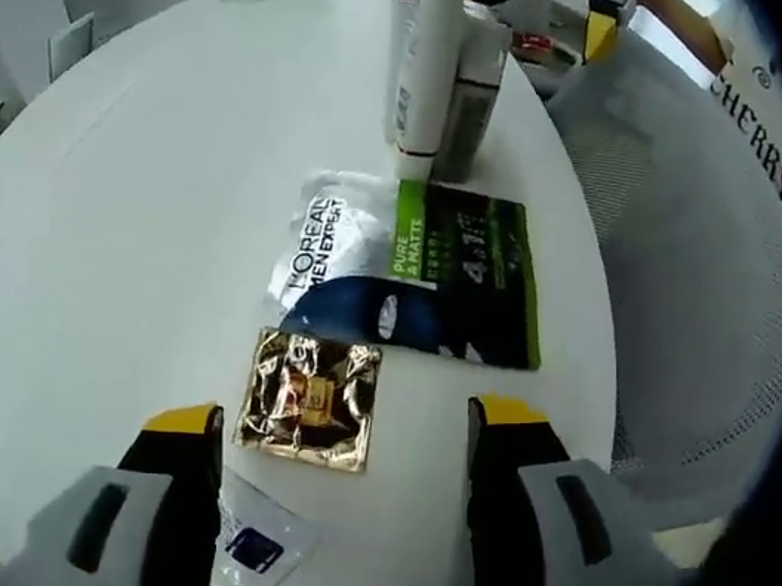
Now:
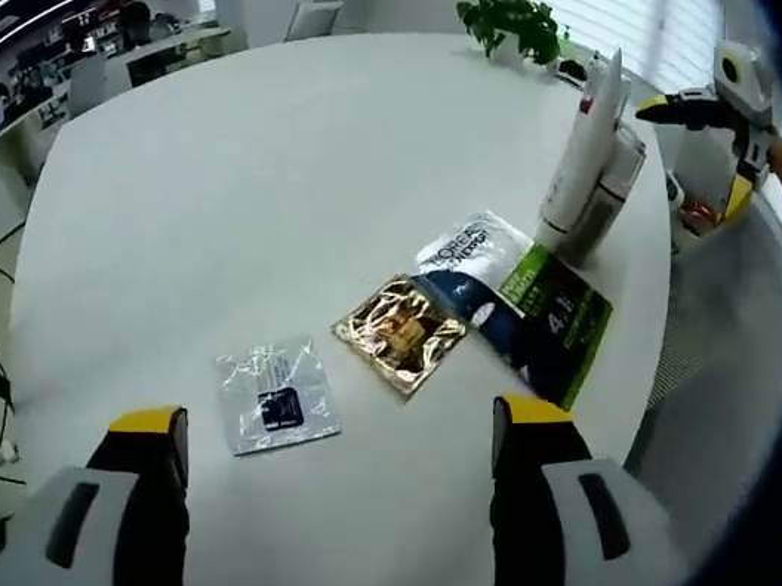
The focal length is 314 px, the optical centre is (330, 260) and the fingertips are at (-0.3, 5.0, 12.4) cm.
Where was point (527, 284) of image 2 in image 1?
[420, 242]
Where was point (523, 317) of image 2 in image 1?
[436, 288]
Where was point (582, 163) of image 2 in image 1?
[435, 64]
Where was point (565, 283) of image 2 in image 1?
[460, 211]
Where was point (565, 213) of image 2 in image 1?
[428, 133]
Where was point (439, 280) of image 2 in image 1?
[313, 307]
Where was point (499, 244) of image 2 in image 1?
[360, 209]
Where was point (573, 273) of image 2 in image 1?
[462, 191]
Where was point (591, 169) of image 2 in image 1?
[448, 67]
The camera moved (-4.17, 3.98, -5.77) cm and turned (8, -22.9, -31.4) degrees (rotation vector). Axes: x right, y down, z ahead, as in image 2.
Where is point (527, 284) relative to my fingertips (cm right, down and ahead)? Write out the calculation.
In image 1: (420, 242)
Lens distortion: significant, but it mostly cancels in the depth
Without the rotation = (420, 242) rotated by (-8, 22.9, 31.4) degrees = (560, 387)
Disparity in y = 387 - 284 = 103 px
Pixels from centre = 387 - 260 = 127 px
Depth = (focal length × move down - pixels from centre × move ahead) / disparity = (314 × 3.98 - 127 × (-5.77)) / 103 = (1249.72 - (-732.79)) / 103 = 1982.51 / 103 = 19.2 cm
Right of the camera ≈ 14.1 cm
Down from the camera ≈ 1.8 cm
From the fingertips = (right, down, depth) - fingertips = (14.1, 1.8, 19.2) - (-0.3, 5.0, 12.4) = (14.4, -3.2, 6.8) cm
Between the fingers? no
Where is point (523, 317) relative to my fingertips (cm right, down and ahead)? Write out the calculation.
In image 1: (436, 288)
Lens distortion: significant, but it mostly cancels in the depth
Without the rotation = (436, 288) rotated by (-8, 22.9, 31.4) degrees = (552, 451)
Disparity in y = 451 - 317 = 134 px
Pixels from centre = 451 - 260 = 191 px
Depth = (focal length × move down - pixels from centre × move ahead) / disparity = (314 × 3.98 - 191 × (-5.77)) / 134 = (1249.72 - (-1102.07)) / 134 = 2351.79 / 134 = 17.6 cm
Right of the camera ≈ 12.8 cm
Down from the camera ≈ 3.7 cm
From the fingertips = (right, down, depth) - fingertips = (12.8, 3.7, 17.6) - (-0.3, 5.0, 12.4) = (13.1, -1.3, 5.2) cm
Between the fingers? no
